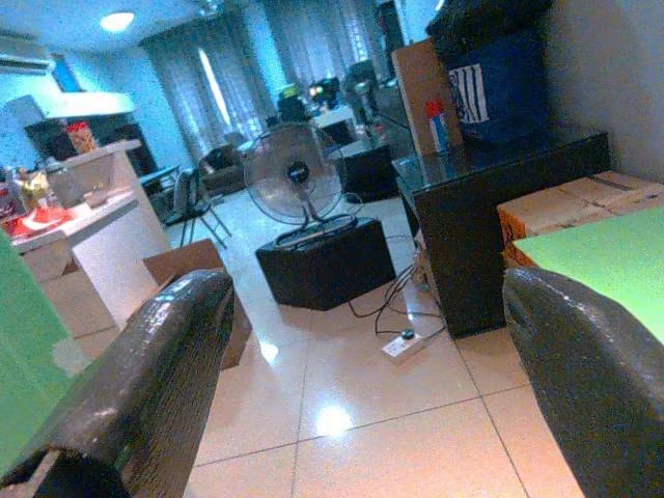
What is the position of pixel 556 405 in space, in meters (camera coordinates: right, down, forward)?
(0.041, 0.029, 0.079)

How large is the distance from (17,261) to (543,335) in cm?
55.8

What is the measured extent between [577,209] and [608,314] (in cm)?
105.0

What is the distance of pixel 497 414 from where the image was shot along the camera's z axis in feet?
3.472

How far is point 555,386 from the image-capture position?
3.10 inches

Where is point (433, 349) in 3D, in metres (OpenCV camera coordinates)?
(0.310, 0.321, 1.359)

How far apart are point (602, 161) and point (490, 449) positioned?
802mm

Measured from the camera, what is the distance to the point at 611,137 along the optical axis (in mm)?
1088

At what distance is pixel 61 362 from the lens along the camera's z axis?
494 millimetres

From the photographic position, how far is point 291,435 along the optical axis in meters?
1.205

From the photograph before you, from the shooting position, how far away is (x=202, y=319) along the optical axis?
0.267 feet

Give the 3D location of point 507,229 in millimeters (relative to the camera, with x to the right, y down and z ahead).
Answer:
(456, -54, 1122)

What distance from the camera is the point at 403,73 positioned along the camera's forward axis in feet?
4.567

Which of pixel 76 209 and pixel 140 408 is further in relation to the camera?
pixel 76 209

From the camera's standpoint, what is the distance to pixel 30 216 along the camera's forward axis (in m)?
1.408

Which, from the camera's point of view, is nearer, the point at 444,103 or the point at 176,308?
the point at 176,308

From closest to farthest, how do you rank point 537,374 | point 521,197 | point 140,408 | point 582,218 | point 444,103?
point 140,408 < point 537,374 < point 582,218 < point 521,197 < point 444,103

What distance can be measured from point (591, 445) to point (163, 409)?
2.76 inches

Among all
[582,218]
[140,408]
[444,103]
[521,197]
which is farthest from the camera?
[444,103]

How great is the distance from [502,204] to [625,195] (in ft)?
0.905

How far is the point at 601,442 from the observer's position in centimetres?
6.7

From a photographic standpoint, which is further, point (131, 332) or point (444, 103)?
point (444, 103)

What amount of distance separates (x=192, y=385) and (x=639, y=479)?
0.072 m
